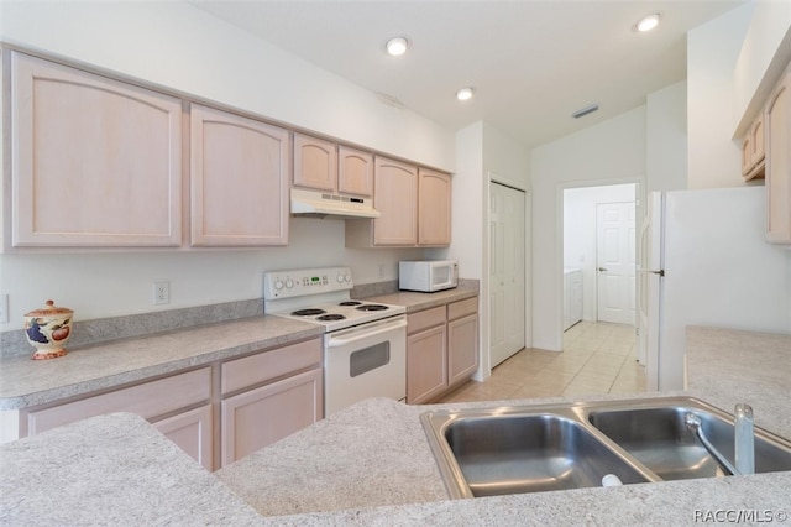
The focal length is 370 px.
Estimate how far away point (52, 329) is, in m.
1.43
